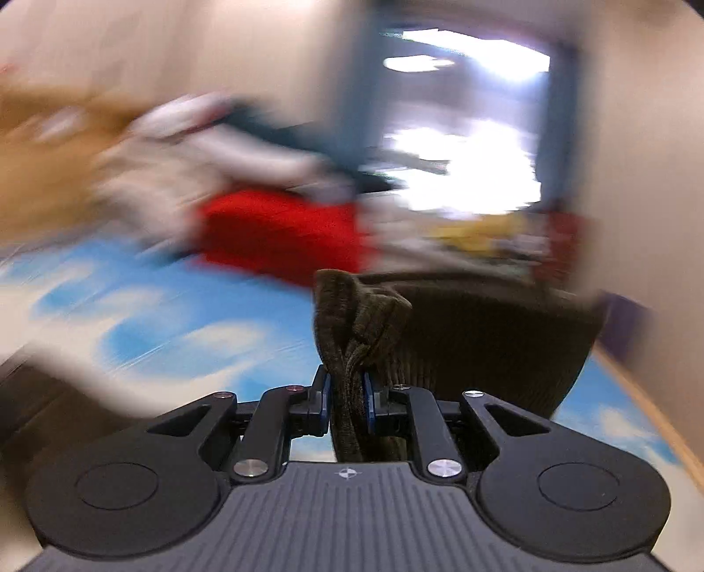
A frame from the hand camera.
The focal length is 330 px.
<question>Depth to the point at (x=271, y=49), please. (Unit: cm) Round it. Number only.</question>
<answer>127</answer>
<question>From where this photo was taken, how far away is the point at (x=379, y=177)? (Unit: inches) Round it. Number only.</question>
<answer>41</answer>
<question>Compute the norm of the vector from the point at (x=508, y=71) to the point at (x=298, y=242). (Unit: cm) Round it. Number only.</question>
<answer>214</answer>
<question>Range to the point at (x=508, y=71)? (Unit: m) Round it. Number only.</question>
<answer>1.74</answer>
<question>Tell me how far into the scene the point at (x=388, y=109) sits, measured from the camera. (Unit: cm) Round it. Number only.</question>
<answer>206</answer>
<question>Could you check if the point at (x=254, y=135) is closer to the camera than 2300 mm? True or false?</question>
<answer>True.</answer>
